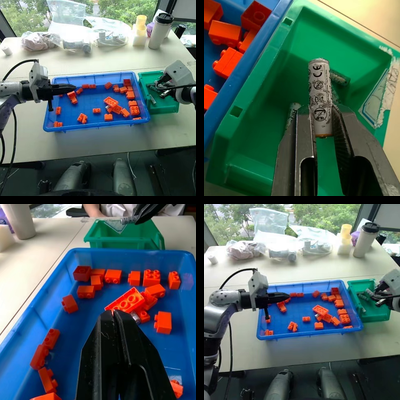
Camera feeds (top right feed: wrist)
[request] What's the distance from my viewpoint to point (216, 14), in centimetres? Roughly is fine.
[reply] 19 cm.
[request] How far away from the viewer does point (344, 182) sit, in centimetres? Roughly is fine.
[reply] 7 cm.
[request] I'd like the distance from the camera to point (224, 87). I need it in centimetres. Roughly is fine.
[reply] 12 cm.
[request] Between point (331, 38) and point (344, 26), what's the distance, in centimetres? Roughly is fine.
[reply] 2 cm.
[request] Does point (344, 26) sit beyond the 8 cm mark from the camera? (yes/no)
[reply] Yes.
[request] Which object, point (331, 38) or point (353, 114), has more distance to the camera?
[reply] Point (331, 38).
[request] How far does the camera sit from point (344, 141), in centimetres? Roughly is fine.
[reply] 7 cm.
